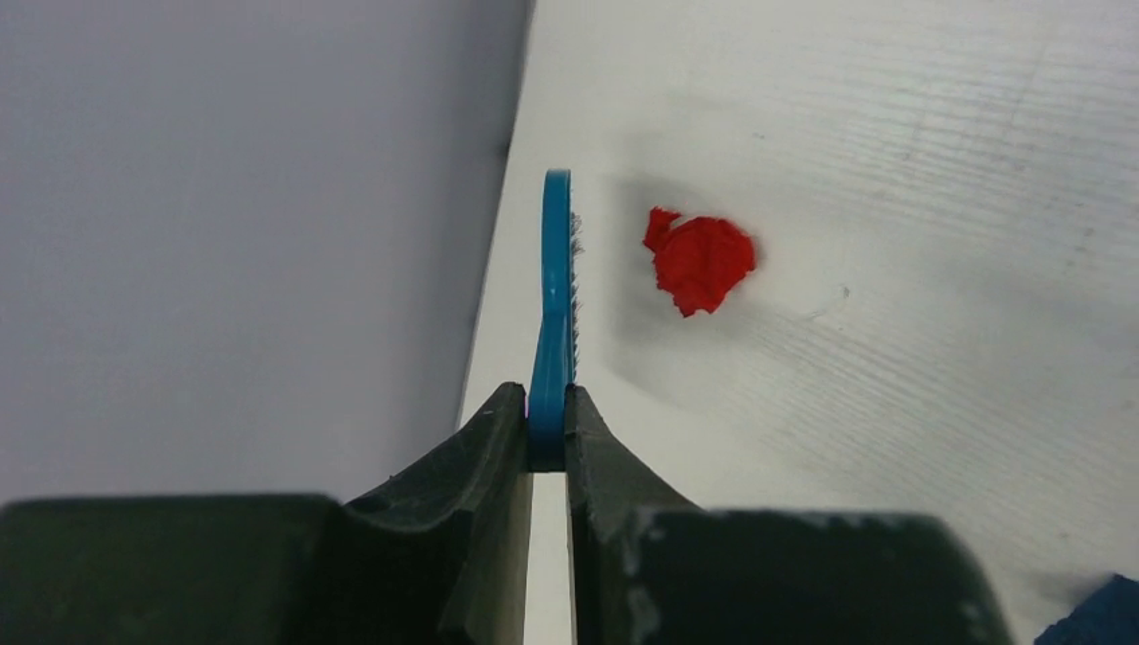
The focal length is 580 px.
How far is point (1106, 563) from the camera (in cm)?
20.0
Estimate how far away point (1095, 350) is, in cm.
19.0
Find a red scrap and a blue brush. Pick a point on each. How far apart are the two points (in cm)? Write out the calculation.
Red scrap: pixel (701, 262), depth: about 26.1 cm
Blue brush: pixel (554, 296), depth: about 17.6 cm
Gap in the image plane: about 6.7 cm
Depth gap = 26.1 - 17.6 = 8.5 cm
Straight-line distance = sqrt(gap in the image plane^2 + depth gap^2) = sqrt(6.7^2 + 8.5^2) = 10.8 cm
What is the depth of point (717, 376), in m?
0.28
